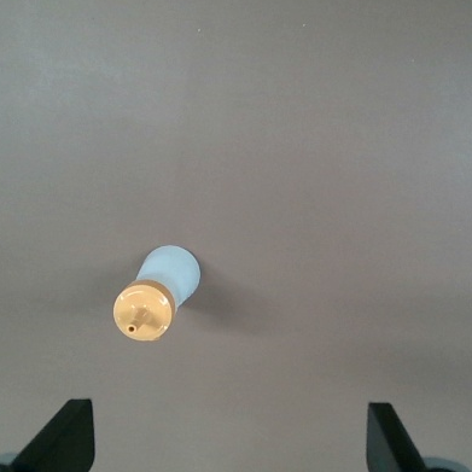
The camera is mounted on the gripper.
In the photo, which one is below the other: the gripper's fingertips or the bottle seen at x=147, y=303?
the gripper's fingertips

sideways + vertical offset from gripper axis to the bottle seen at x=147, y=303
0.091 m left and 0.024 m down

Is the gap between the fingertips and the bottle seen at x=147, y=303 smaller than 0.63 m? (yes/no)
yes

